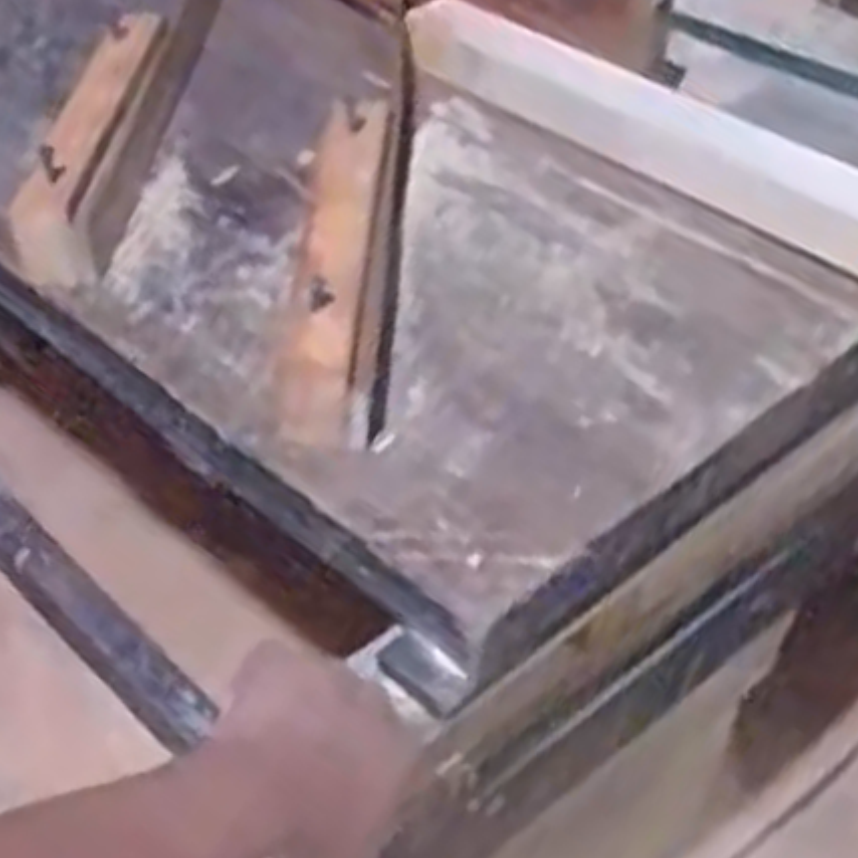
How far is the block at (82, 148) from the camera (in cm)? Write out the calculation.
Edge pixels: (128, 12), (47, 286)
Actual size ≈ 18.4 cm
Size in the image = √((128 − 47)² + (286 − 12)²) = 286 px
Focal length ≈ 1440 px
Depth = focal length × actual size ÷ size in the image = 1440 × 18.4 ÷ 286 = 92.6 cm
